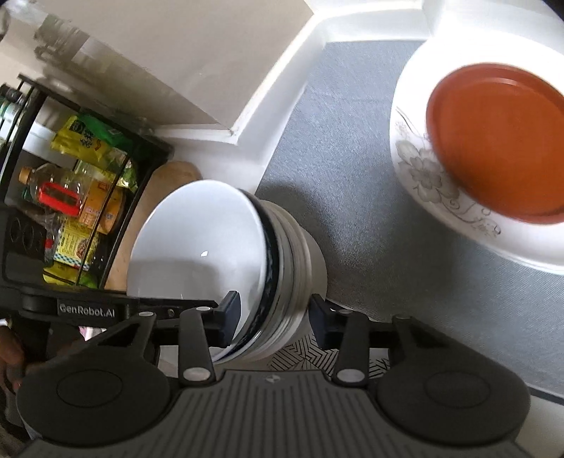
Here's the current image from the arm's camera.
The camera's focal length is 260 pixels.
### Can you tell if point (197, 27) is closer to the camera than point (464, 101)? True or false?
False.

### What is the distance between the camera and point (257, 313)? Roughly is fine.
12 cm.

### Estimate how far from the lens point (122, 196) is. Roughly is fine.
45 cm.

### Straight-line distance, point (122, 196) to point (197, 27)? Roughly is fine.
37 cm.

### Which of point (264, 172) or point (366, 232) is the shorter distance from the camera?
Point (366, 232).

### Need depth of point (167, 176) from the camera. Roughly is fine.
41 cm.

